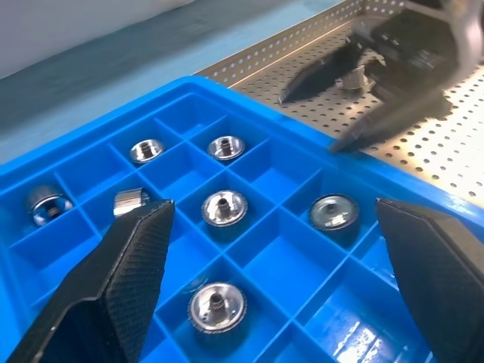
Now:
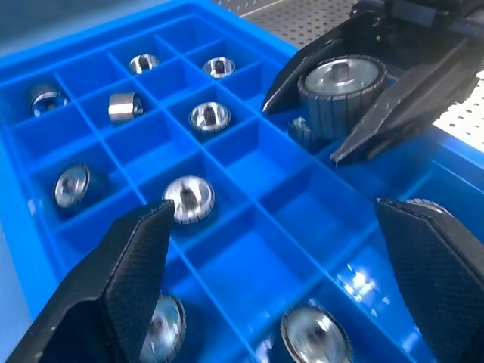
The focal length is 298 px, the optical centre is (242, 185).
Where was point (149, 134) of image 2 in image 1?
hidden
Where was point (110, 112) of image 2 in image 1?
[116, 214]
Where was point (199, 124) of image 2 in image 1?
[213, 218]
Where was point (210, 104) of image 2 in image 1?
[223, 194]
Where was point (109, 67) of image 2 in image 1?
[110, 158]
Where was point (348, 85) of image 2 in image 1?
hidden
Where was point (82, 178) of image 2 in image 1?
hidden
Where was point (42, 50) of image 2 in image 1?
[41, 152]
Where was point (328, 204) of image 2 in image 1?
[372, 302]
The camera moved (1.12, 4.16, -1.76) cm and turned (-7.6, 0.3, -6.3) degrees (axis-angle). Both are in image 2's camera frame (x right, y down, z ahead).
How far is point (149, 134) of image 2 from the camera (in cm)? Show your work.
Match in image 1: hidden, so can't triangulate
Estimated depth ~ 23.8 cm
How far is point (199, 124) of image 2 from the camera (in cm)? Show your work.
Match in image 1: (213, 218)
Lens distortion: small
Corrected for the turn = (213, 218) rotated by (7.6, -0.3, 6.3) degrees = (210, 175)
Disparity in y = 175 - 124 = 51 px
Pixels from centre = 175 - 185 = -10 px
Depth = (focal length * move down - pixels from centre * move ahead) / disparity = (298 * 4.16 - (-10) * (-1.76)) / 51 = (1239.68 - 17.6) / 51 = 1222.08 / 51 = 24.0 cm
